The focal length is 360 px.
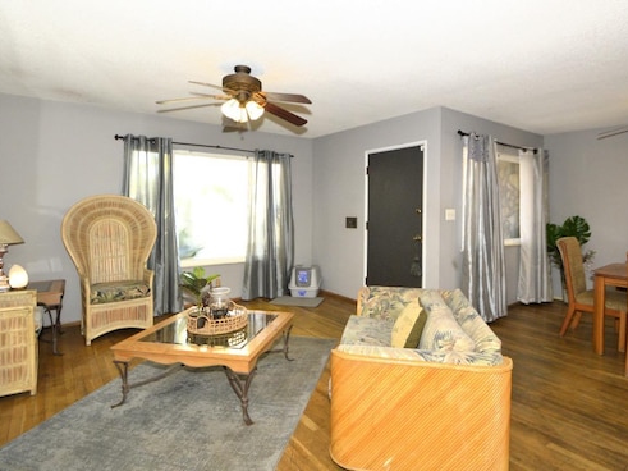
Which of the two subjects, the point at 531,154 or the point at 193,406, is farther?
the point at 531,154

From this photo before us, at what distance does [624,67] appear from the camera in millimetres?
2683

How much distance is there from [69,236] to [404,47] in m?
3.58

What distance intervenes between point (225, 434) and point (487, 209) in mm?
3615

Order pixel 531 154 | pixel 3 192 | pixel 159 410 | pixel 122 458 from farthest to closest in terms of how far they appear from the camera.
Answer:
pixel 531 154 → pixel 3 192 → pixel 159 410 → pixel 122 458

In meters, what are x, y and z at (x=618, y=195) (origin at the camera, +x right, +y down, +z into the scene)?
(4.09, -0.54, 4.59)

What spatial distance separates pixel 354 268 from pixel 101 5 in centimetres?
387

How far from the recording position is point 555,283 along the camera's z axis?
5217mm

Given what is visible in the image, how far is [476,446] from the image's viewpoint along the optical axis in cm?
152

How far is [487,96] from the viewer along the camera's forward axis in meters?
3.50

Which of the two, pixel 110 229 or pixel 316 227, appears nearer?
pixel 110 229

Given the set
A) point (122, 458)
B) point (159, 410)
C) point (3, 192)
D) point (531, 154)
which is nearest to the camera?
point (122, 458)

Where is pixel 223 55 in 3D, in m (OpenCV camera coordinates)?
(-0.67, -1.35, 2.78)

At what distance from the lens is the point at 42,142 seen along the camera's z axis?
407 cm

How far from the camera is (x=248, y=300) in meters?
5.29

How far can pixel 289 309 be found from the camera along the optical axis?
16.0 ft

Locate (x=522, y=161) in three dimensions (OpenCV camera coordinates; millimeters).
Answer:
(2993, -1052, 4994)

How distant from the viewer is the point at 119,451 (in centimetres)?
200

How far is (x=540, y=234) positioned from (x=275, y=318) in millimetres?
4035

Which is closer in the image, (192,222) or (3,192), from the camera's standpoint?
(3,192)

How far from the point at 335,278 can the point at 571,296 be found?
2.98 metres

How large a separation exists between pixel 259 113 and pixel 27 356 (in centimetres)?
239

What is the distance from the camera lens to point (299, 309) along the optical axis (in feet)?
15.9
